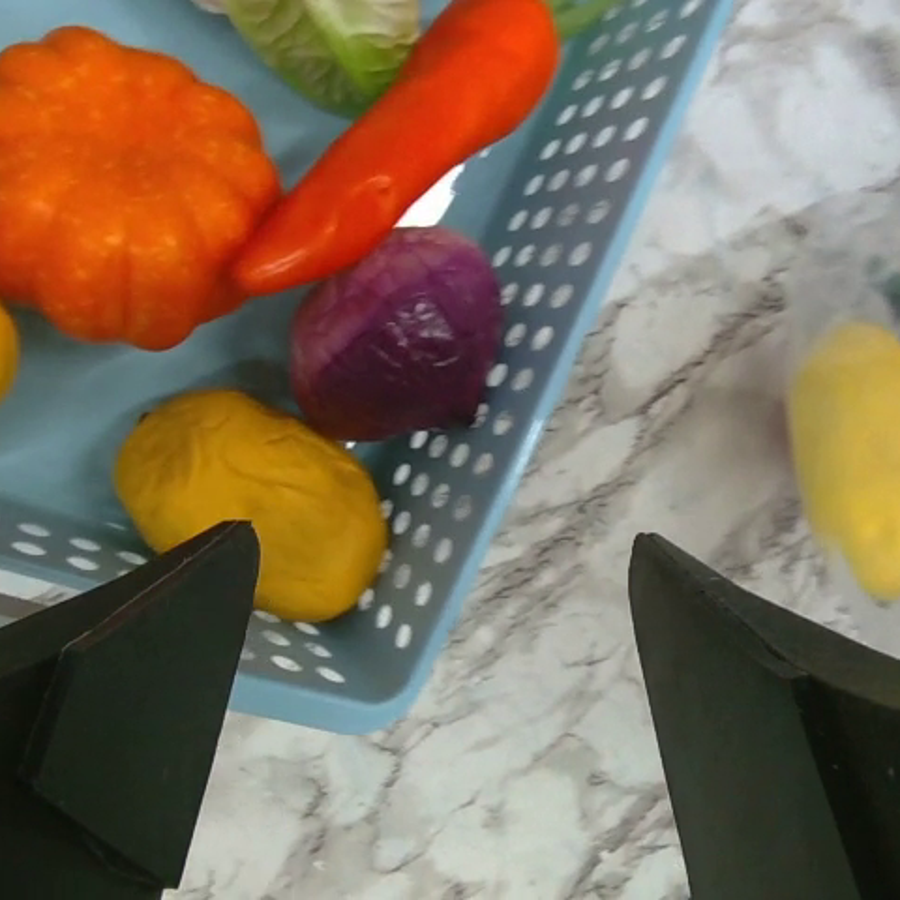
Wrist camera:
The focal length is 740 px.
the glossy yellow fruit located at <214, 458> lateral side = left
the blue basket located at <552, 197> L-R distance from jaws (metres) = right by 0.036
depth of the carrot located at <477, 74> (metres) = 0.216
